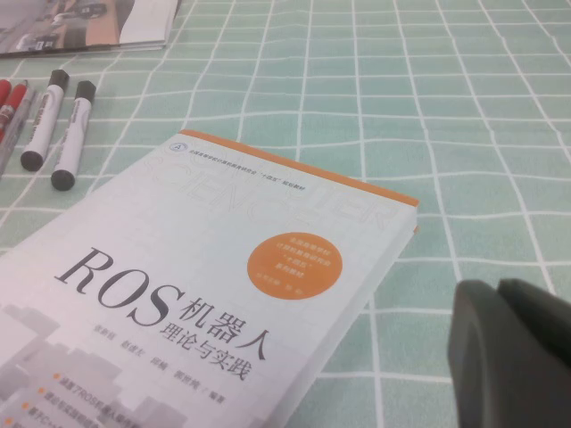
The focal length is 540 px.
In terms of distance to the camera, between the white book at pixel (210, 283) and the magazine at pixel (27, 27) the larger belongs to the magazine.
